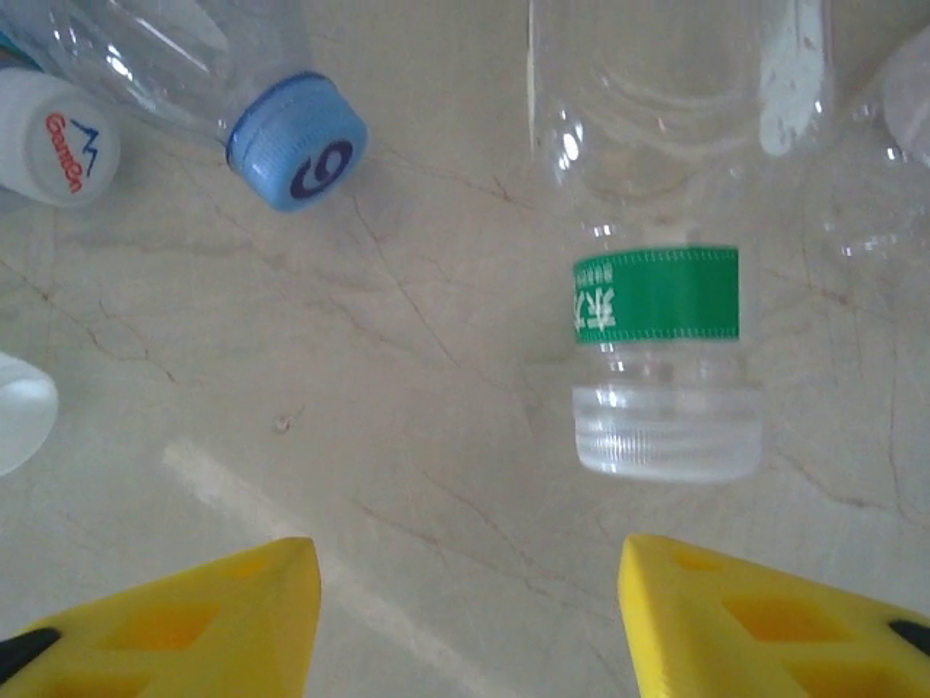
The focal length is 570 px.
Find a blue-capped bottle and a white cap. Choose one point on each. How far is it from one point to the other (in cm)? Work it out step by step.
Blue-capped bottle: pixel (297, 141), depth ≈ 12.7 cm
White cap: pixel (51, 134), depth ≈ 14.2 cm
Difference in the image plane ≈ 6.6 cm
Depth difference = 14.2 - 12.7 = 1.5 cm
Straight-line distance = √(difference in the image plane² + depth difference²) = √(6.6² + 1.5²) = 6.8 cm
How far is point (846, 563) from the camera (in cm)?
15.0
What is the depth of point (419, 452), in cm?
16.4
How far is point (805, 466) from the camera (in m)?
0.152
